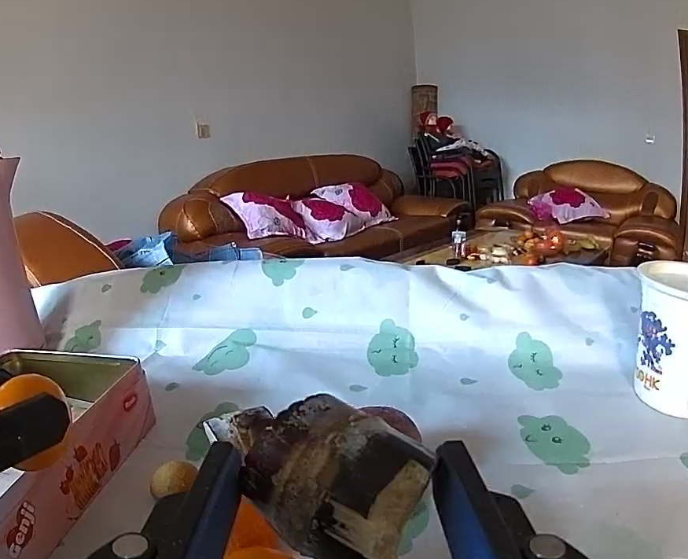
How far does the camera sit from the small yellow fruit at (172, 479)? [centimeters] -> 22.9cm
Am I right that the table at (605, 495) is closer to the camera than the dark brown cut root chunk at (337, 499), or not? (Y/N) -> N
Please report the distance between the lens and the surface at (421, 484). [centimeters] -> 9.8cm
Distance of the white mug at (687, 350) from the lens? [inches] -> 10.5in
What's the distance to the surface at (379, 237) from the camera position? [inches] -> 113.5in
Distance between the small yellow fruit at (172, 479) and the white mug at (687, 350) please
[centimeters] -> 33.5cm
